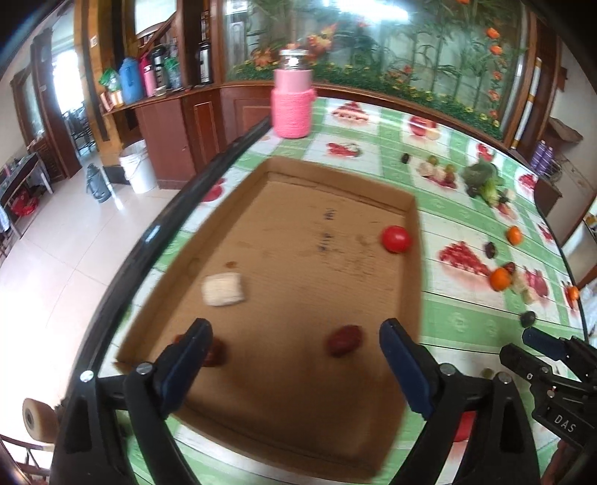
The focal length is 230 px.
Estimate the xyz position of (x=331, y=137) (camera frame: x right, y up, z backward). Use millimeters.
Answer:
(76, 251, -430)

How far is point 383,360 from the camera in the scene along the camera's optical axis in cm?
16.7

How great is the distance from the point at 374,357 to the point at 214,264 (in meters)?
0.173

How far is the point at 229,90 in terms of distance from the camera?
3.378 feet

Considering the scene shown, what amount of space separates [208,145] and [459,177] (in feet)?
4.602

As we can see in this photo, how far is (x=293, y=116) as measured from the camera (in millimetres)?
374

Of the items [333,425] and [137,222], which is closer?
[333,425]

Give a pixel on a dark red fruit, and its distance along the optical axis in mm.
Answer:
(345, 340), 162 mm

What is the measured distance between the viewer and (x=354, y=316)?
7.55 inches

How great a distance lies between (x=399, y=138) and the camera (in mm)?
457

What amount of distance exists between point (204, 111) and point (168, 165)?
479 millimetres

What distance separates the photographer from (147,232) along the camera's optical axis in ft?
0.824

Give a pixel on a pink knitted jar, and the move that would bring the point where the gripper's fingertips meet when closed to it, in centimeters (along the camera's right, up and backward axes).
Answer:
[293, 102], offset (-0.3, 31.7, -21.9)

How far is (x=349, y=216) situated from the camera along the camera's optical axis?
27.1cm

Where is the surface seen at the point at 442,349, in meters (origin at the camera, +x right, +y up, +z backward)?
(0.140, -0.088, -0.172)

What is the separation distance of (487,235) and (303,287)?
1.050 ft

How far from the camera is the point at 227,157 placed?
0.348 meters

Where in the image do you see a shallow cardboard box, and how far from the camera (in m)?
(410, 261), 0.212 m

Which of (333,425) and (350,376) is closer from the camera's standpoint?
(333,425)

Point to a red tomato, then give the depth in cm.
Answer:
[396, 239], 22.3 cm

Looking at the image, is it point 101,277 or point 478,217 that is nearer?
point 478,217
